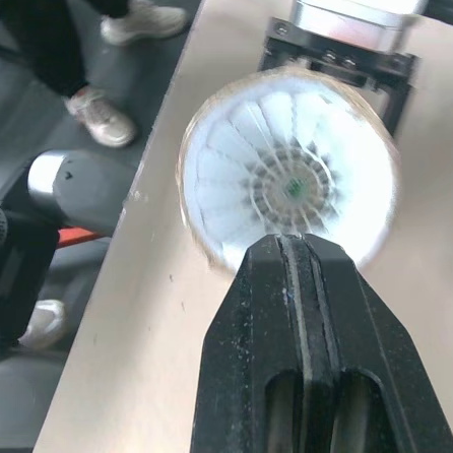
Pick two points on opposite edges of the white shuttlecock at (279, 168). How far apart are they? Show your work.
Physical size ≈ 8.2 cm
Edges: (177, 174), (397, 162)
Size in the image = √((397 - 177)² + (174 - 162)²) = 220 px
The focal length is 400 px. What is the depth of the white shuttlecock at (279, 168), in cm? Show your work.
Depth = focal length · physical size / size in the image = 400 · 8.2 / 220 = 14.9 cm
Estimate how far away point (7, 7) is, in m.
0.820
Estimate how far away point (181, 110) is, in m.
0.293
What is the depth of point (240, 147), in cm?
16.2
